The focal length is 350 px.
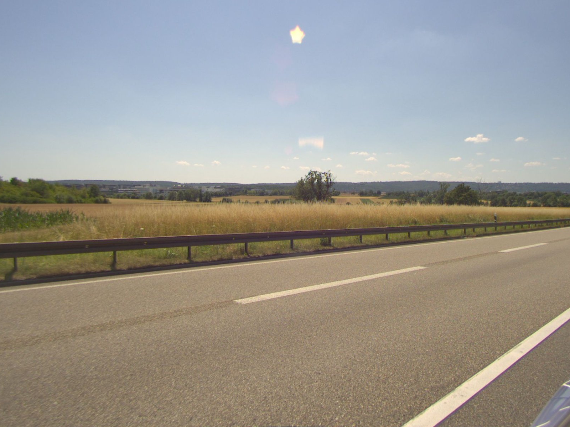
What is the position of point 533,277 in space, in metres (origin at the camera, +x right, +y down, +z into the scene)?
(5.67, 1.41, 8.00)

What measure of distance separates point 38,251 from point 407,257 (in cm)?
998

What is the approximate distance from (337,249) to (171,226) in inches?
250

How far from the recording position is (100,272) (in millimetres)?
8256

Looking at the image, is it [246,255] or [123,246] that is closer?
[123,246]

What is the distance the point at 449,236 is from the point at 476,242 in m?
2.36

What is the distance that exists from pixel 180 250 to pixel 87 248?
9.23 feet

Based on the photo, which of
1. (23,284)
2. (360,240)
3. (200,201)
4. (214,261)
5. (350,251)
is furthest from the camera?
(360,240)

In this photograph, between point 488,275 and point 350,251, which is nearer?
point 488,275

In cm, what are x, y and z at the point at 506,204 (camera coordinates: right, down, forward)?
(2390, -94, 3785)

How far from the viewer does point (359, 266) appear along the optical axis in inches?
376

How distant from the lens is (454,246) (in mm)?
14894

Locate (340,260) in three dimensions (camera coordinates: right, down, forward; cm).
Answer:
(169, 137, 1073)

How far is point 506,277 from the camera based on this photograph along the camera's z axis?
26.6 ft

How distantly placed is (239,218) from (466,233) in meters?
14.8

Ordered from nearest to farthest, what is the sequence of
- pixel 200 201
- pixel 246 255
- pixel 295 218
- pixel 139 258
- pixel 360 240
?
pixel 139 258 → pixel 246 255 → pixel 200 201 → pixel 360 240 → pixel 295 218

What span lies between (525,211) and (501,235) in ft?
68.6

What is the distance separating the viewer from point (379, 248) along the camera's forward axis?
1404 cm

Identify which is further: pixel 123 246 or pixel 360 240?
pixel 360 240

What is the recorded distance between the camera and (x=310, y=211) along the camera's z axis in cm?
1818

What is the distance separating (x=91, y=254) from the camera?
9.24m

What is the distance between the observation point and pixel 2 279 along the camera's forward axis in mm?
7261

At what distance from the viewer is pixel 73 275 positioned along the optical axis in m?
7.91
